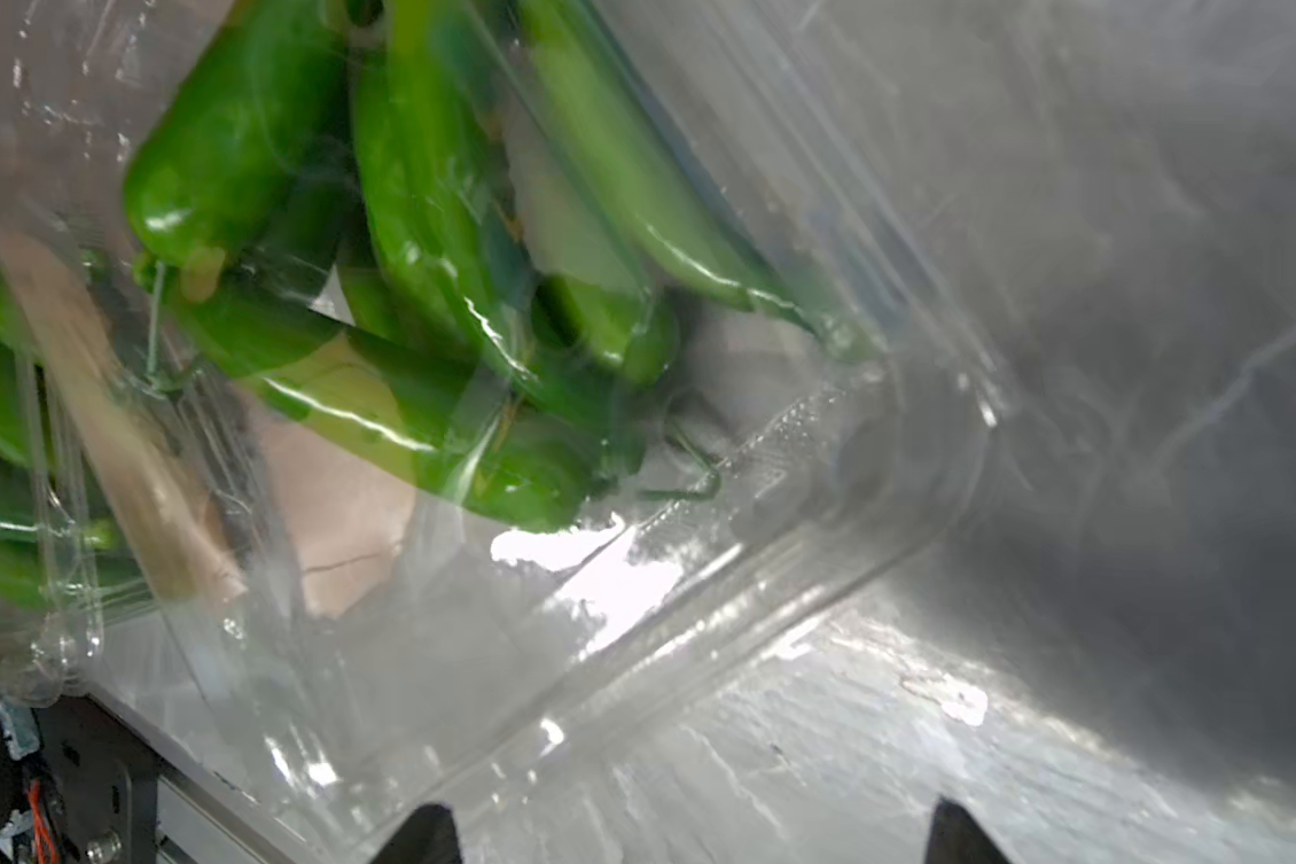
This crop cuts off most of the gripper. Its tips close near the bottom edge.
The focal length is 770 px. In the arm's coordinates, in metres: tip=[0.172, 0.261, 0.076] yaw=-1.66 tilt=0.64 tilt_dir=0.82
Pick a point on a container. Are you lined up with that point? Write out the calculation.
Container: at (859, 402)
Spot straight below the gripper: (862, 660)
Error right in the image ≈ -0.001 m
Error up in the image ≈ 0.047 m
Image right, in the arm's axes = (cos(yaw), sin(yaw)) = (cos(-1.66), sin(-1.66)) = (-0.089, -0.996)
Image up, in the arm's axes = (-sin(yaw), cos(yaw)) = (0.996, -0.089)
Move = error right * image right + error up * image up = -0.001 * (-0.089, -0.996) + 0.047 * (0.996, -0.089) = (0.047, -0.003) m
Target = tip + move = (0.172, 0.261) + (0.047, -0.003) = (0.219, 0.258) m
Distance to move = sqrt(0.047^2 + (-0.003)^2) = 0.047 m
Lined up (within 0.02 m)? 0.047 >= 0.02, so no
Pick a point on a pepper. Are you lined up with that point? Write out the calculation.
Pepper: at (415, 411)
Spot straight below the gripper: (862, 660)
Error right in the image ≈ -0.079 m
Error up in the image ≈ 0.044 m
Image right, in the arm's axes = (cos(yaw), sin(yaw)) = (cos(-1.66), sin(-1.66)) = (-0.089, -0.996)
Image up, in the arm's axes = (-sin(yaw), cos(yaw)) = (0.996, -0.089)
Move = error right * image right + error up * image up = -0.079 * (-0.089, -0.996) + 0.044 * (0.996, -0.089) = (0.051, 0.075) m
Target = tip + move = (0.172, 0.261) + (0.051, 0.075) = (0.223, 0.336) m
Distance to move = sqrt(0.051^2 + 0.075^2) = 0.091 m
Lined up (within 0.02 m)? 0.091 >= 0.02, so no
